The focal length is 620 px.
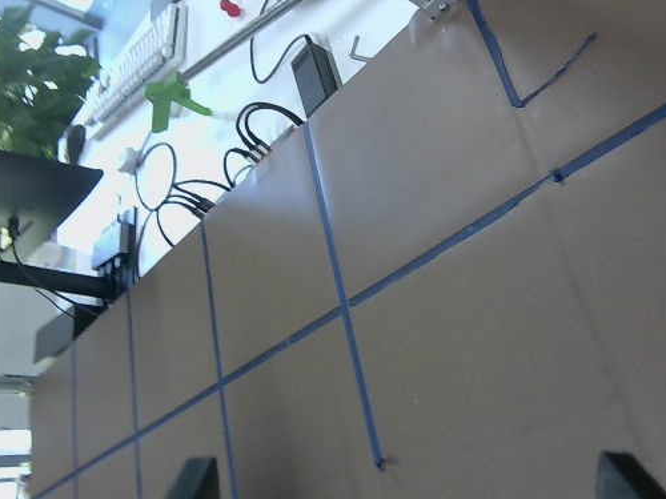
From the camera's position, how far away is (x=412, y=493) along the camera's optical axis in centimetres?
52.6

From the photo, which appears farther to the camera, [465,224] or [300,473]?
[300,473]

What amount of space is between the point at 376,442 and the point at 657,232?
0.304 m

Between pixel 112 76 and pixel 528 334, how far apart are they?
122.2 centimetres

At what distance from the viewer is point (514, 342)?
473 millimetres

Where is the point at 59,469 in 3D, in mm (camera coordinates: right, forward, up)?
(-493, 1139, -397)

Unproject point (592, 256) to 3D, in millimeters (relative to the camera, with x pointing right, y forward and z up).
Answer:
(186, 437, -5)

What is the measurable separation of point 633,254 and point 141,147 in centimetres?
106.0

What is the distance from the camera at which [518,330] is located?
0.472m

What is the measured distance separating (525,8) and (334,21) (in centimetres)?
38.2

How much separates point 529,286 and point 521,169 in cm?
9.6

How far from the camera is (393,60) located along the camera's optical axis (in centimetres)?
63.0

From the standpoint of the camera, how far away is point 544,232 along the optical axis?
469 millimetres

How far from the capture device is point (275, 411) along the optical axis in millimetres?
686

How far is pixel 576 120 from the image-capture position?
464 millimetres

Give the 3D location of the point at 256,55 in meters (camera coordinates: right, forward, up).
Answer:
(-0.121, 0.988, 0.309)

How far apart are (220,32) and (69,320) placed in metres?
0.625

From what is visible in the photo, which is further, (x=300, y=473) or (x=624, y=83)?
(x=300, y=473)

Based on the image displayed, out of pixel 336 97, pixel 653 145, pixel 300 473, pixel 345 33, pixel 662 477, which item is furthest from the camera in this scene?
pixel 345 33

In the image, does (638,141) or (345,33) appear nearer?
(638,141)

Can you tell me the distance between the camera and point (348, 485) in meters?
0.584

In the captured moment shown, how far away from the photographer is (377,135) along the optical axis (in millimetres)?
630

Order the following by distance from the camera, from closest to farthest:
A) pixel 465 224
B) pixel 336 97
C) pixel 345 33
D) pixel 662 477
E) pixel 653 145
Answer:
1. pixel 662 477
2. pixel 653 145
3. pixel 465 224
4. pixel 336 97
5. pixel 345 33
